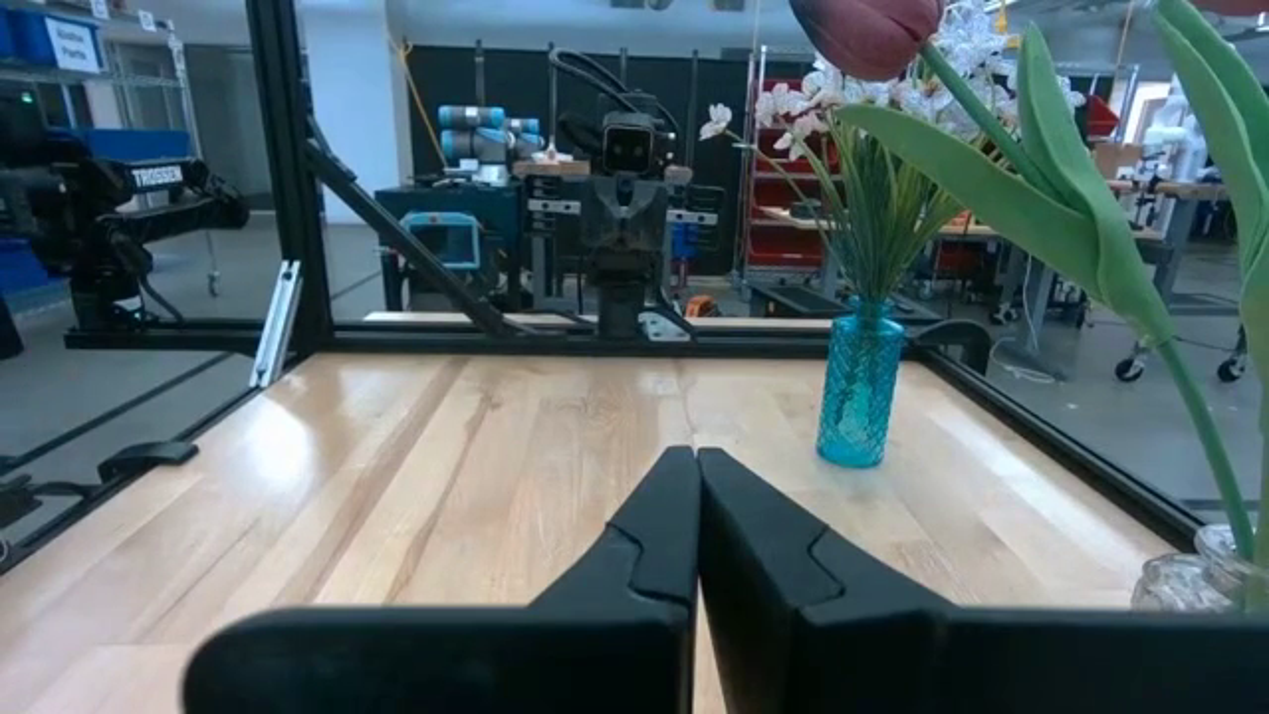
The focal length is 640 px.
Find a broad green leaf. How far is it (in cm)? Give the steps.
Position in the image: (1051, 231)
Edge pixels: (864, 105), (1096, 261)
Span in the image = sqrt((1096 - 864)**2 + (261 - 105)**2) = 280 px
Actual span ~ 8.2 cm
Distance = focal length * actual span / span in the image = 640 * 8.2 / 280 = 18.7 cm
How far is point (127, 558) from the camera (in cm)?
37.9
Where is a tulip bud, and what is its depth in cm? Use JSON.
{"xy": [869, 32], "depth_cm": 20.3}
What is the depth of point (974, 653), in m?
0.035
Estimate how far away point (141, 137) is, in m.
3.546
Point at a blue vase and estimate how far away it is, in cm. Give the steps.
Position in the image: (865, 348)
Edge pixels: (846, 464), (873, 301)
Span in the image = sqrt((873 - 846)**2 + (464 - 301)**2) = 165 px
Actual span ~ 13.1 cm
Distance = focal length * actual span / span in the image = 640 * 13.1 / 165 = 50.8 cm
